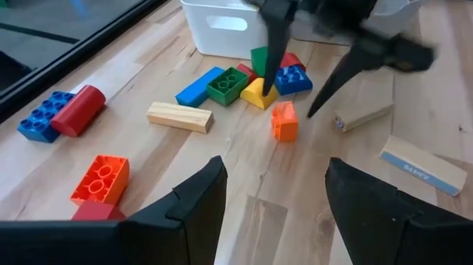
- If the red block at (x=70, y=121) stays put and the orange brick at (x=284, y=118) is nudged so they touch, which way is the orange brick at (x=284, y=118) nudged, right or left, as the camera sees it?
- Left
- To move the red block at (x=70, y=121) toward the frame edge it is already nearest, should the wrist yaw right or left?
- Right
- If I drag the blue block at (x=35, y=128) straight toward the orange brick at (x=284, y=118), which way does it move in the image, right or left?
- Right
